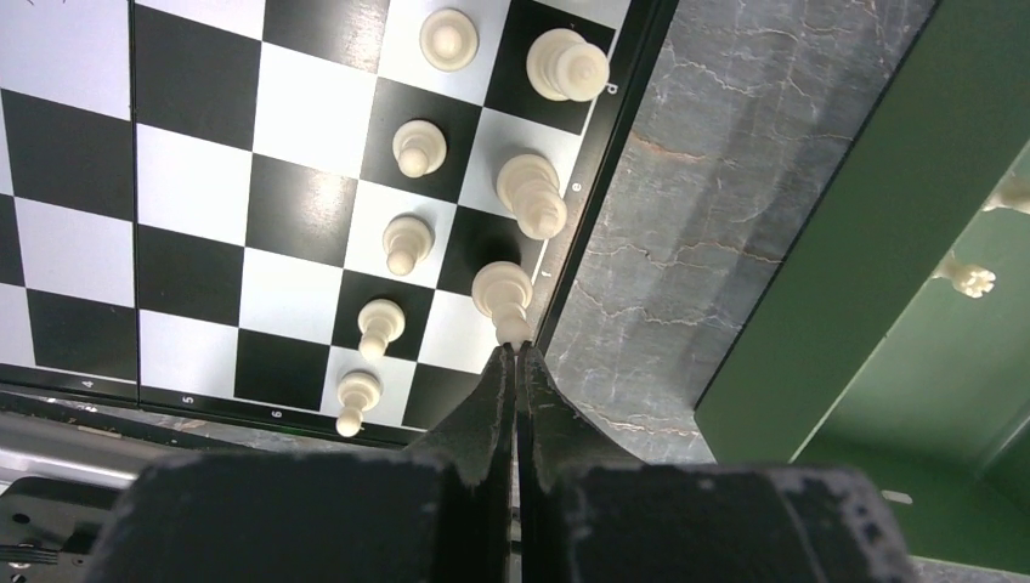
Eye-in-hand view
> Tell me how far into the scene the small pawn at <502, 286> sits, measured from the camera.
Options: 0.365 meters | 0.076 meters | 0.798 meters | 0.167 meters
0.167 meters
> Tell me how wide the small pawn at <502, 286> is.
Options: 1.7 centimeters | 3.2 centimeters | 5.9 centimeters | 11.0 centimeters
1.7 centimeters
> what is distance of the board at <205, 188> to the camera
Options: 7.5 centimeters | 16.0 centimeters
16.0 centimeters
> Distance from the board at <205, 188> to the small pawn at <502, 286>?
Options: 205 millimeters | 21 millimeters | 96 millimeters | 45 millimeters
96 millimeters
